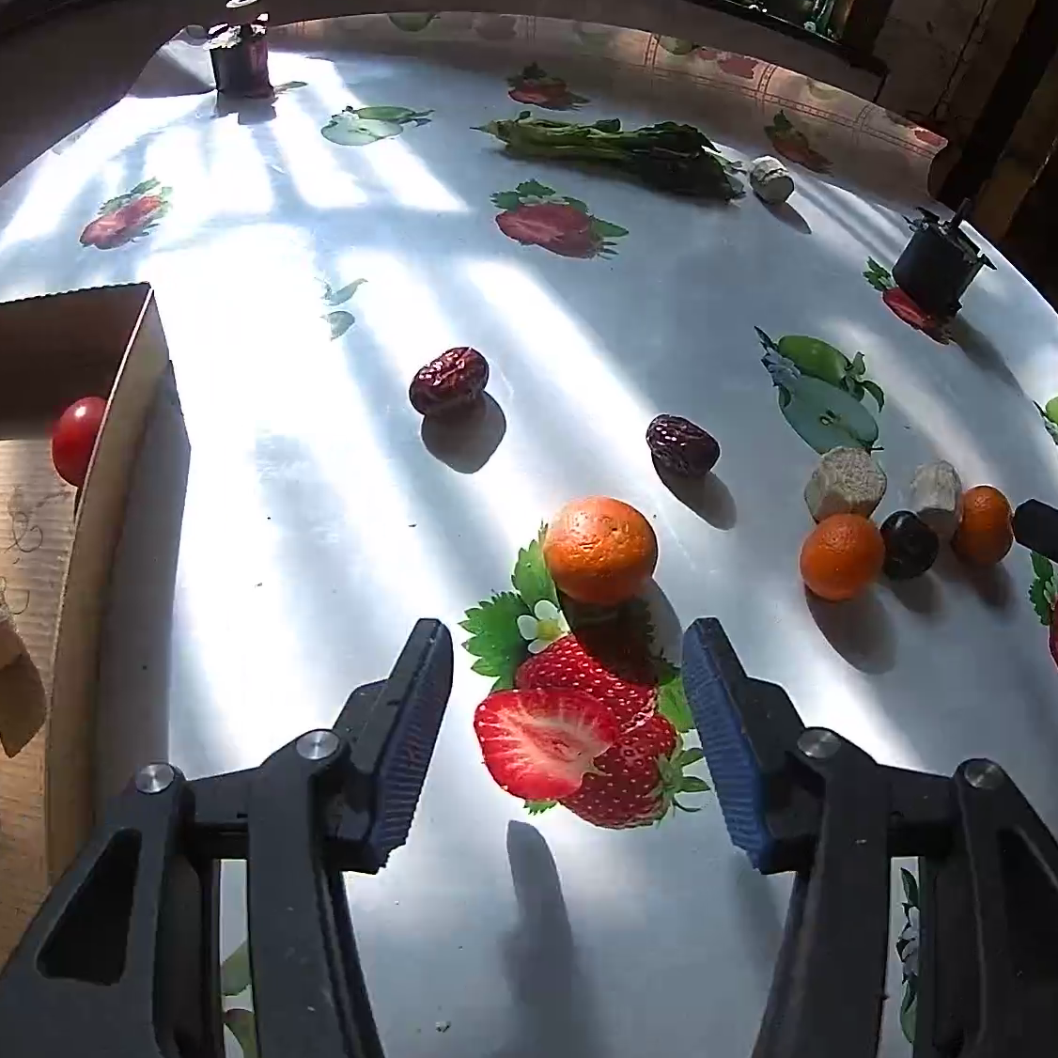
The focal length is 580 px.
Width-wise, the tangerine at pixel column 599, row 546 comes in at 3.2 cm.
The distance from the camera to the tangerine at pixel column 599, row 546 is 15.9 cm.
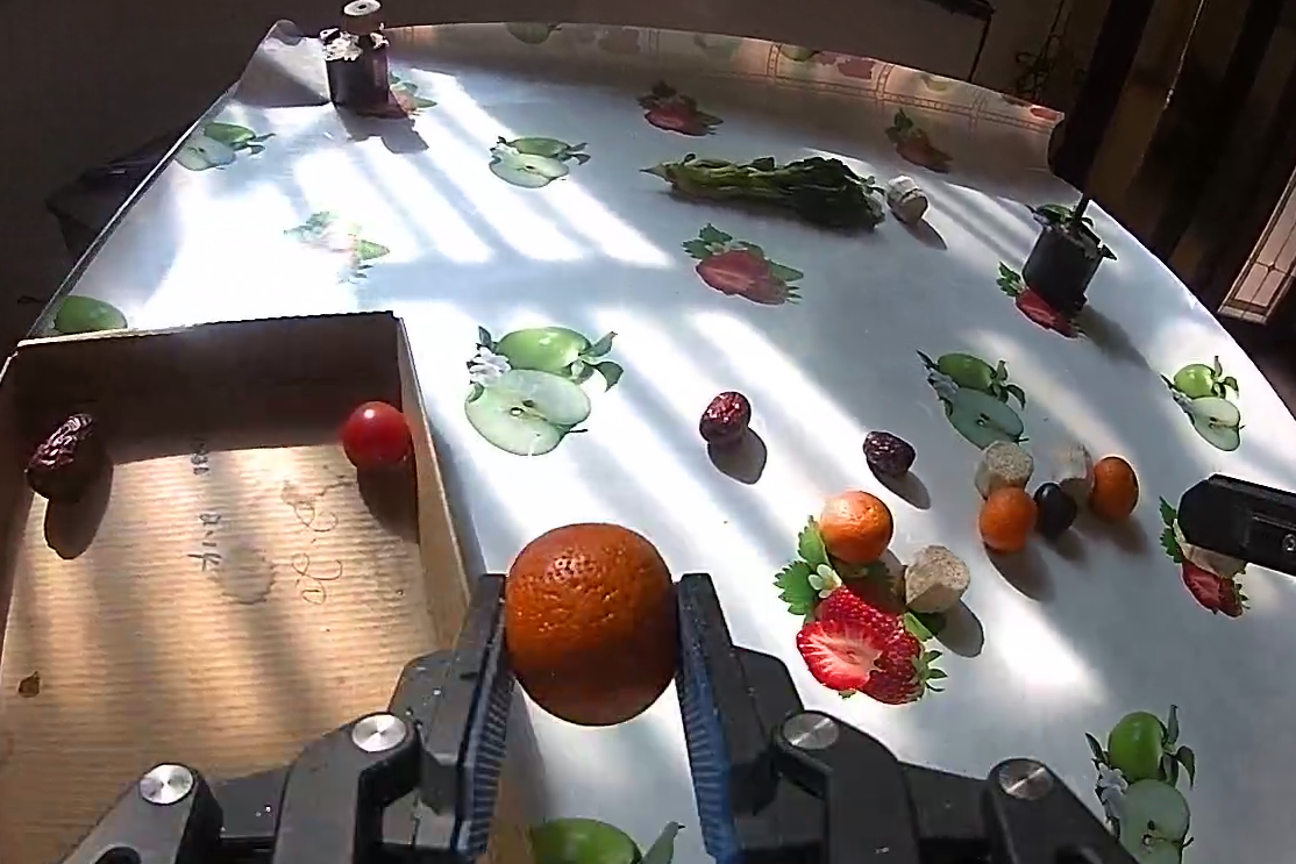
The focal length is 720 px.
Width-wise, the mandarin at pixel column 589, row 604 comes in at 2.6 cm.
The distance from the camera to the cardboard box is 24.7 cm.
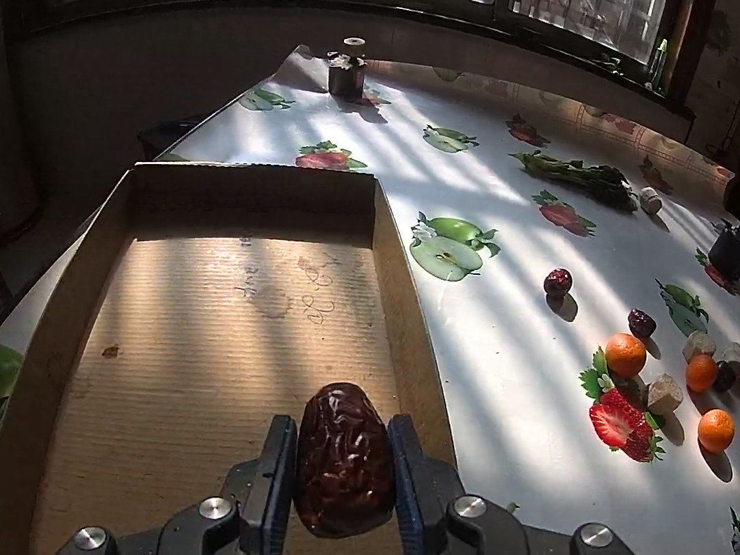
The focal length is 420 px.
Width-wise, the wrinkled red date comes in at 2.4 cm.
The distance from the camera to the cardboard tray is 26.5 cm.
